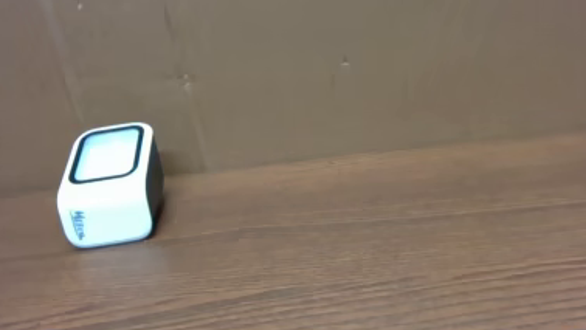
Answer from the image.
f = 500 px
What is the true 3D distance from the brown cardboard wall at pixel (x=437, y=8) to the scanner at pixel (x=109, y=186)? Answer in cm. Round it. Spell it out. -> forty-one centimetres
Along the viewing direction, how far away is the brown cardboard wall at pixel (x=437, y=8)? Answer in cm. Round it. Spell it out. -> fifty-seven centimetres
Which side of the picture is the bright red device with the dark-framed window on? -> Left, but the device is white.
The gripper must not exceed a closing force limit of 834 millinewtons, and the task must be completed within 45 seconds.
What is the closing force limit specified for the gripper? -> The closing force limit is 834 millinewtons.
Do you think the point at (x=196, y=118) or the scanner at pixel (x=109, y=186) is closer to the camera? -> the scanner at pixel (x=109, y=186)
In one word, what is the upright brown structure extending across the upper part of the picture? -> Wall
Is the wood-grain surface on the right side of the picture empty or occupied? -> Empty
